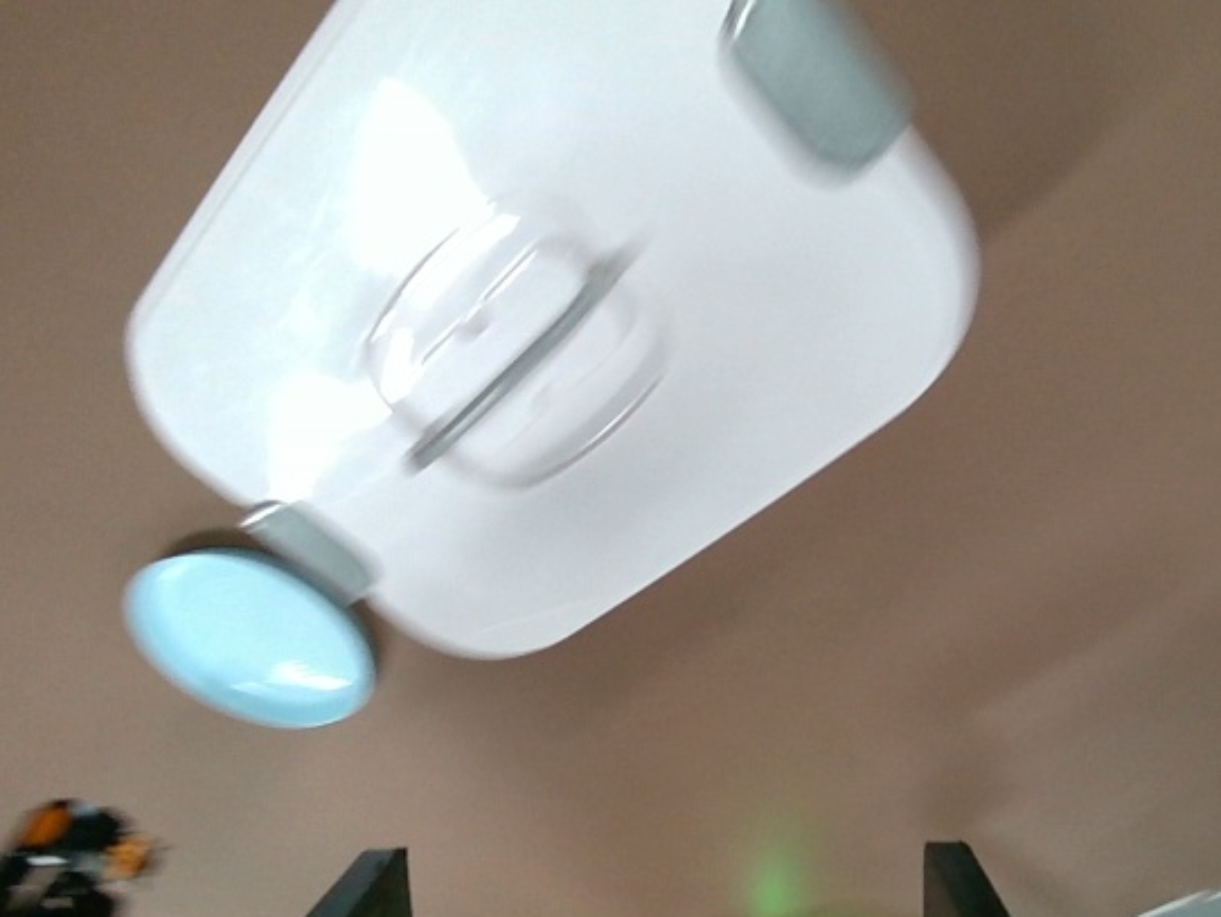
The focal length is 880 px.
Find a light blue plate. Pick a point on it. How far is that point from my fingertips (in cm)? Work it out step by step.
Where the fingertips would meet: at (668, 861), depth ≈ 16.4 cm
Light blue plate: at (233, 629), depth ≈ 70.3 cm
Ahead = object depth - fingertip depth = 70.3 - 16.4 = 53.9 cm
Right of the fingertips ≈ -38.9 cm
Down from the fingertips ≈ 1.0 cm
Total distance = sqrt(ahead^2 + right^2 + down^2) = sqrt(53.9^2 + (-38.9)^2 + 1.0^2) = 66.5 cm
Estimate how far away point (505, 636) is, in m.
0.461
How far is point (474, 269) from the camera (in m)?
0.335
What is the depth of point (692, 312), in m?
0.341
